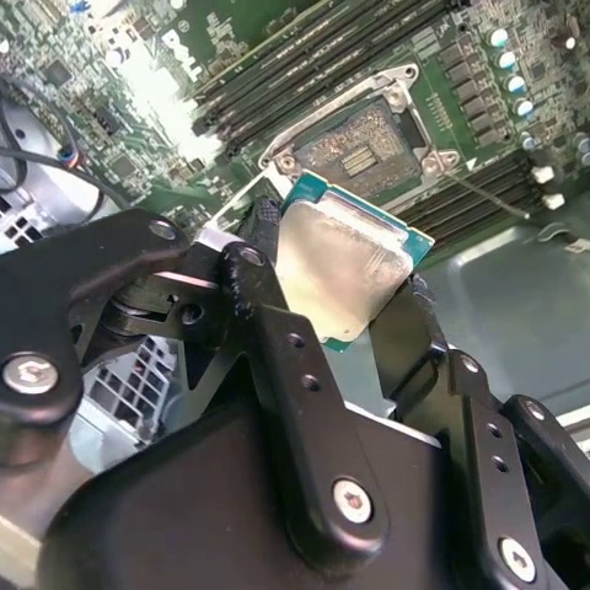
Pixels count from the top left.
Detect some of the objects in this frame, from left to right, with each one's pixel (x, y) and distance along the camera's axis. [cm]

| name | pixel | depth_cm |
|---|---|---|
| black RAM slot | [301, 69] | 25.7 |
| black RAM slot | [334, 25] | 24.5 |
| metal CPU socket | [365, 153] | 28.2 |
| black RAM slot | [420, 17] | 24.3 |

